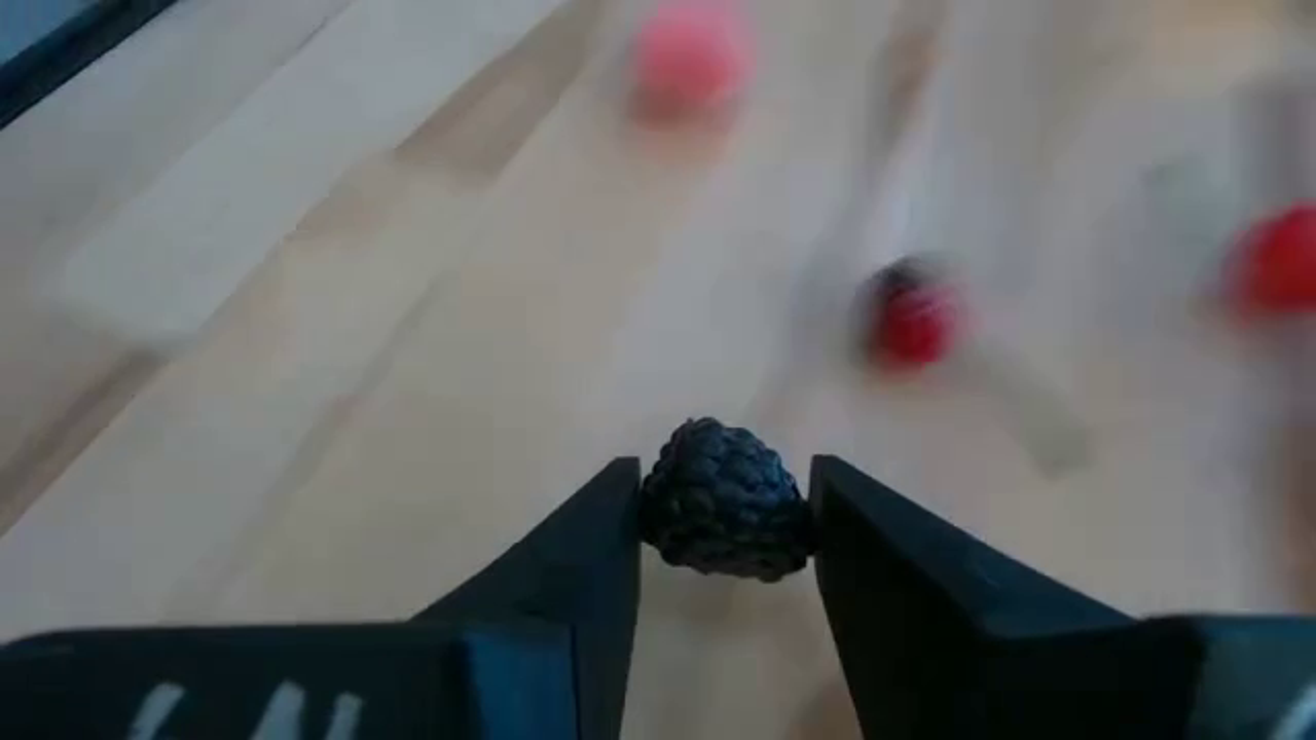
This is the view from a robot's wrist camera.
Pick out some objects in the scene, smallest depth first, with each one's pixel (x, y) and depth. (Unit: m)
1. red ball: [914, 325], 0.136 m
2. pink ball: [689, 54], 0.165 m

